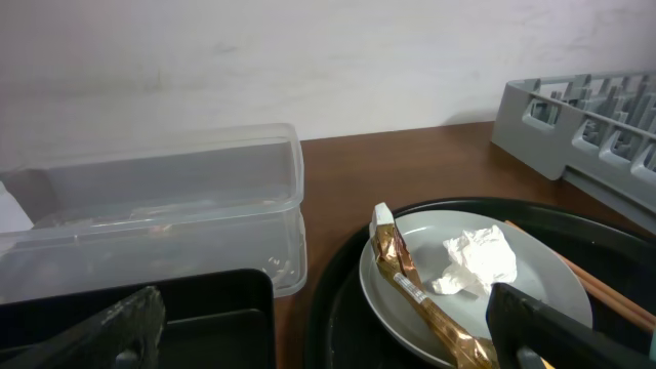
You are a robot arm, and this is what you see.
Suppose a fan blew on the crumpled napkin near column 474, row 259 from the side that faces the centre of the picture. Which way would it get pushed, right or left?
right
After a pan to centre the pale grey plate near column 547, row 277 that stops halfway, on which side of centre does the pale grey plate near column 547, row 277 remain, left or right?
right
